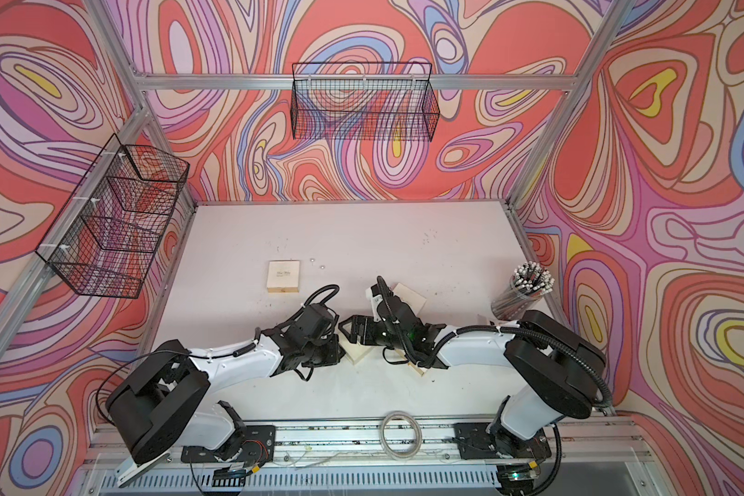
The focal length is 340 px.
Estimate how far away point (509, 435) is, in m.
0.644
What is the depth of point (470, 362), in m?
0.590
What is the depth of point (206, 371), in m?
0.467
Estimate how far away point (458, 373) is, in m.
0.843
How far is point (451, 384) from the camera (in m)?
0.829
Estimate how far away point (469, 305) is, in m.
0.964
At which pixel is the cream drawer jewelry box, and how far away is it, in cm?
(282, 276), 98.8 cm
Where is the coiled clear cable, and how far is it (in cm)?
(412, 419), 76.2 cm
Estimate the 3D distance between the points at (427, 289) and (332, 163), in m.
0.513
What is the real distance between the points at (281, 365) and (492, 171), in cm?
95.7
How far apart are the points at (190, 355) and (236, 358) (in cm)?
7.1
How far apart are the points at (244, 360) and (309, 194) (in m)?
0.789
